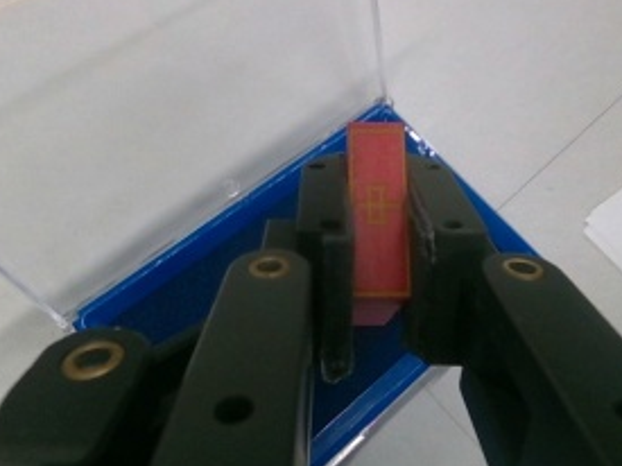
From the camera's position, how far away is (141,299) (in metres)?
0.156

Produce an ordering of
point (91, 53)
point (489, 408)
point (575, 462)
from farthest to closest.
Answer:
point (91, 53), point (489, 408), point (575, 462)

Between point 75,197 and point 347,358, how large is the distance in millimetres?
136

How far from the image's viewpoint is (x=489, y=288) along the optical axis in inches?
2.93

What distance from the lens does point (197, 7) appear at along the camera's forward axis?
22.1 centimetres

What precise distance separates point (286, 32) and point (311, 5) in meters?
0.020

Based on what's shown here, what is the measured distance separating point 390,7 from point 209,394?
0.216 meters

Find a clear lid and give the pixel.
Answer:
[116,116]

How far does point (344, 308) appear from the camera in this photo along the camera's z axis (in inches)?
3.50

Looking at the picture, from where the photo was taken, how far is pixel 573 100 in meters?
0.210

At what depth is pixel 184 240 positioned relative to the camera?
0.160m

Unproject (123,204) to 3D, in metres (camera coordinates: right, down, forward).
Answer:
(-0.069, -0.010, 0.184)

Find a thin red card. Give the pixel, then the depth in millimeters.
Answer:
[376, 227], 101 millimeters

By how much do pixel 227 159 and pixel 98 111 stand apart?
0.182 feet

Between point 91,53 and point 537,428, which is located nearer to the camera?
point 537,428

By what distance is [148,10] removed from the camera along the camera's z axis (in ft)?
0.719

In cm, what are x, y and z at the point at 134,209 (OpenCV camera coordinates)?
(-6.5, -0.9, 18.4)

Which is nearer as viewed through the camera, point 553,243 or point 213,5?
point 553,243

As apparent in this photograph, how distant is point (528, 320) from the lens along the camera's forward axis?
0.216 ft
